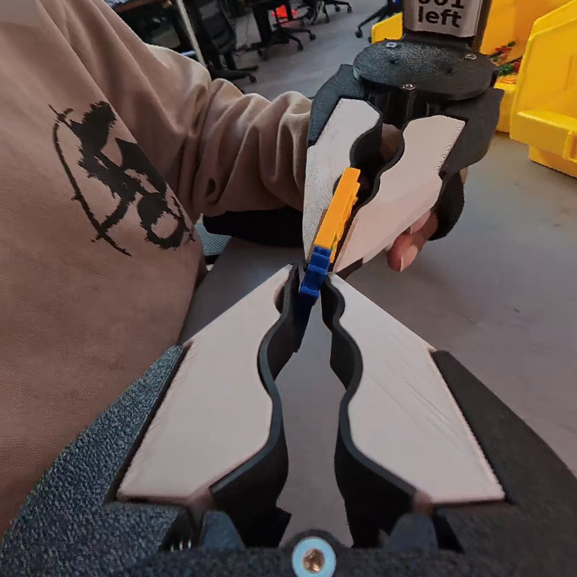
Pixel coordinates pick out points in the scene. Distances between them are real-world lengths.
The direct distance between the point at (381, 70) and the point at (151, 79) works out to 26 cm.
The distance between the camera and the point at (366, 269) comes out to 31 cm.
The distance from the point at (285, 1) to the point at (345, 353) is 499 cm.
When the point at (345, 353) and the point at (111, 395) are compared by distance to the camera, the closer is the point at (345, 353).
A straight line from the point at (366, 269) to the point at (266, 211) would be 14 cm long.
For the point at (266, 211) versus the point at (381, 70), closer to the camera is the point at (381, 70).
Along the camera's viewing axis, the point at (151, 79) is 38 cm out.
